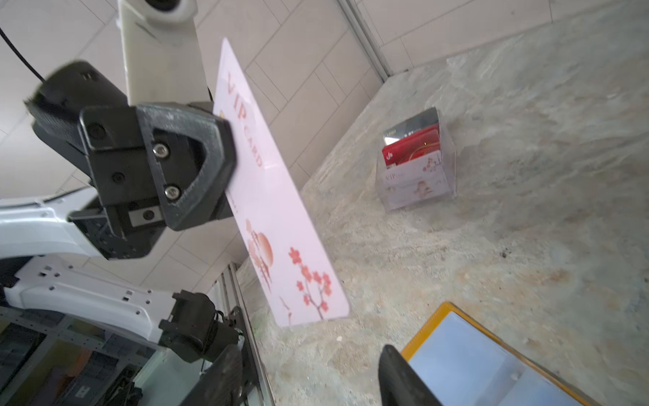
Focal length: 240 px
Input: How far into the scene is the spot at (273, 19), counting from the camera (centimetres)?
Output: 66.1 cm
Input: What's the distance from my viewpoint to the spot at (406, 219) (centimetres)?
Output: 38.6 cm
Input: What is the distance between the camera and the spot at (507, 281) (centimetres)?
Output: 25.4 cm
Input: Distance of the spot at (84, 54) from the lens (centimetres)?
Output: 50.8 cm
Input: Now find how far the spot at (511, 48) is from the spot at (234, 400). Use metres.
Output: 0.624 m
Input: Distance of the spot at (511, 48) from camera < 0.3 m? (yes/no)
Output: no
